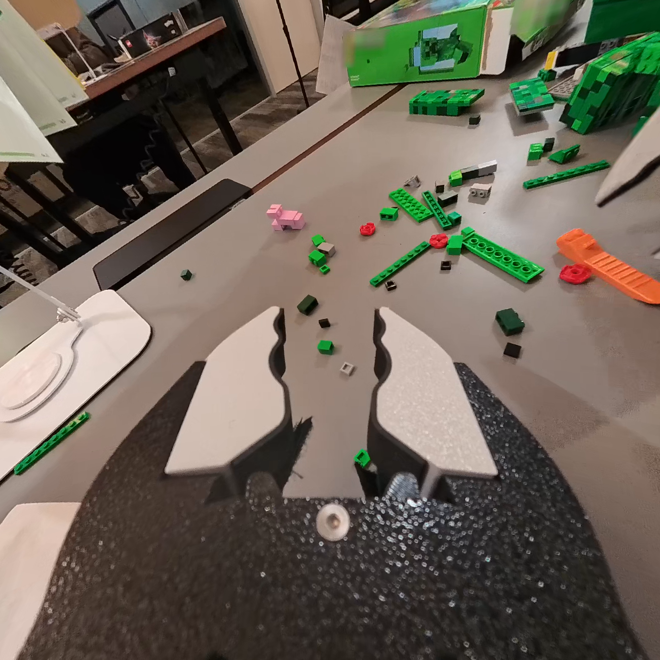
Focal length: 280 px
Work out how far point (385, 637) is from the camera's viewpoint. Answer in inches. Approx. 1.5 inches
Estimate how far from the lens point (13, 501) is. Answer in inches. Approx. 8.6 inches
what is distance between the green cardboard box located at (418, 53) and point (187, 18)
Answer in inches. Approx. 148.4 inches
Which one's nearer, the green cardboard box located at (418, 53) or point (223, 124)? The green cardboard box located at (418, 53)
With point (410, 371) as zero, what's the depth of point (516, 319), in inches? Approx. 3.5 inches
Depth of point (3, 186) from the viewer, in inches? Approx. 101.1 inches
